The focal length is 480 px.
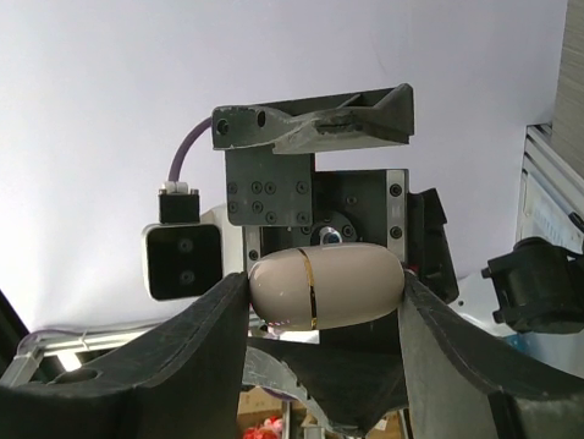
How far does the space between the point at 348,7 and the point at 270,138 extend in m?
0.472

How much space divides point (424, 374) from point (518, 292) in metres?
0.392

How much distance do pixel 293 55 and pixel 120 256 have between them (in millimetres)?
441

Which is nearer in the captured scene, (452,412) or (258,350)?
(452,412)

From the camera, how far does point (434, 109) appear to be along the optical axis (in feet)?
2.226

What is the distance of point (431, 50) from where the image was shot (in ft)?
2.081

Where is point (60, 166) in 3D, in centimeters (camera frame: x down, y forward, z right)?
(-7.7, 73.6, -34.0)

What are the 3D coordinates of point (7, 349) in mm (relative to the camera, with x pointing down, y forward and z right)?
(600, 2300, -1307)

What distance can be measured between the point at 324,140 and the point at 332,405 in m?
0.090

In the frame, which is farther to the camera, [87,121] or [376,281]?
[87,121]

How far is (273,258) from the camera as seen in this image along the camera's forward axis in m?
0.140

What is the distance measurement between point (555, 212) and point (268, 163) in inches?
21.31

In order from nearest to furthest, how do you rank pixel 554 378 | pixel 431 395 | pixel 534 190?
pixel 554 378 → pixel 431 395 → pixel 534 190

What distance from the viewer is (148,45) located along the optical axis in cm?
64.0

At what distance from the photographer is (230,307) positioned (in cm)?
11.5

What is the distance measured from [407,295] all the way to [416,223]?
10.7 centimetres

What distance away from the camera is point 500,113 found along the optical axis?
67.7 centimetres

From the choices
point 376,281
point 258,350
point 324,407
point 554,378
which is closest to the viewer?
point 554,378

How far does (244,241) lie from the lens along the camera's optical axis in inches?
10.34

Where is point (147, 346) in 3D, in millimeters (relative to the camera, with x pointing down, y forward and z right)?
(23, 89, -26)

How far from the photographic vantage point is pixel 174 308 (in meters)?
0.888

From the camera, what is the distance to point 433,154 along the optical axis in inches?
28.22

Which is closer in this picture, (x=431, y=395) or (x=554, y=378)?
(x=554, y=378)
